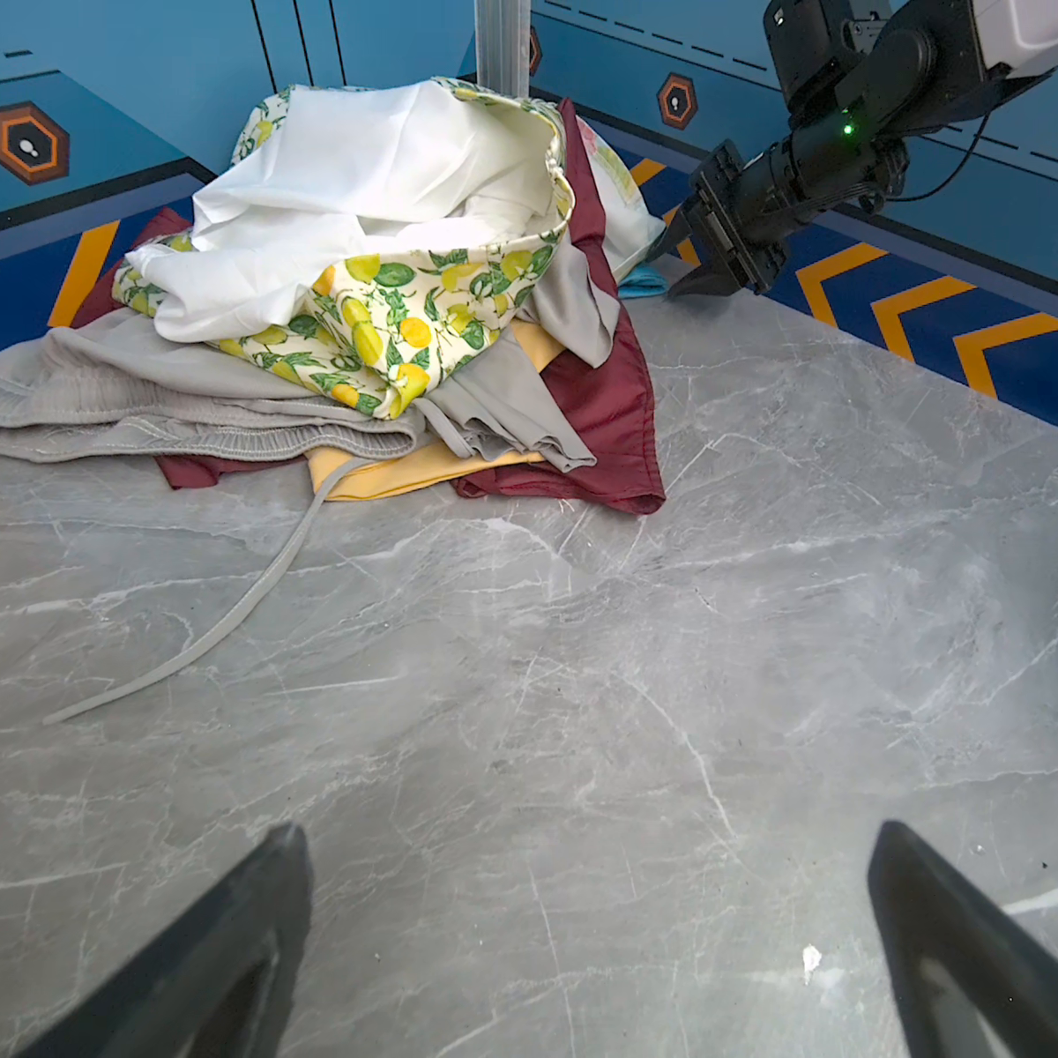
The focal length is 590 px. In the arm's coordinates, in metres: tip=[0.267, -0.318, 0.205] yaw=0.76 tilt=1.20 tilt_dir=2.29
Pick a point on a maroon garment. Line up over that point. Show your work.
Maroon garment: at (606, 398)
Going straight down, the gripper lands at: (541, 1001)
Gap right in the picture ≈ 0.031 m
Gap up in the picture ≈ 0.335 m
Picture right, in the arm's axes = (cos(yaw), sin(yaw)) = (cos(0.76), sin(0.76)) = (0.725, 0.689)
Picture up, in the arm's axes = (-sin(yaw), cos(yaw)) = (-0.689, 0.725)
Move = gap right · picture right + gap up · picture up = 0.031 · (0.725, 0.689) + 0.335 · (-0.689, 0.725) = (-0.208, 0.264) m
Target = tip + move = (0.267, -0.318) + (-0.208, 0.264) = (0.059, -0.054) m
Length of the move = √((-0.208)² + 0.264²) = 0.336 m
Already lined up (within 0.02 m)? 0.336 ≥ 0.02, so no
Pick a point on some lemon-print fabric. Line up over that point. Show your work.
Lemon-print fabric: at (394, 317)
Going straight down, the gripper lands at: (541, 1001)
Gap right in the picture ≈ -0.111 m
Gap up in the picture ≈ 0.315 m
Picture right, in the arm's axes = (cos(yaw), sin(yaw)) = (cos(0.76), sin(0.76)) = (0.725, 0.689)
Picture up, in the arm's axes = (-sin(yaw), cos(yaw)) = (-0.689, 0.725)
Move = gap right · picture right + gap up · picture up = -0.111 · (0.725, 0.689) + 0.315 · (-0.689, 0.725) = (-0.298, 0.152) m
Target = tip + move = (0.267, -0.318) + (-0.298, 0.152) = (-0.031, -0.166) m
Length of the move = √((-0.298)² + 0.152²) = 0.335 m
Already lined up (within 0.02 m)? 0.335 ≥ 0.02, so no
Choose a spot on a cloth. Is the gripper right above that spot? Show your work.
Cloth: at (382, 222)
Going straight down, the gripper lands at: (541, 1001)
Gap right in the picture ≈ -0.124 m
Gap up in the picture ≈ 0.365 m
Picture right, in the arm's axes = (cos(yaw), sin(yaw)) = (cos(0.76), sin(0.76)) = (0.725, 0.689)
Picture up, in the arm's axes = (-sin(yaw), cos(yaw)) = (-0.689, 0.725)
Move = gap right · picture right + gap up · picture up = -0.124 · (0.725, 0.689) + 0.365 · (-0.689, 0.725) = (-0.341, 0.179) m
Target = tip + move = (0.267, -0.318) + (-0.341, 0.179) = (-0.074, -0.139) m
Length of the move = √((-0.341)² + 0.179²) = 0.385 m
Lined up (within 0.02 m)? 0.385 ≥ 0.02, so no
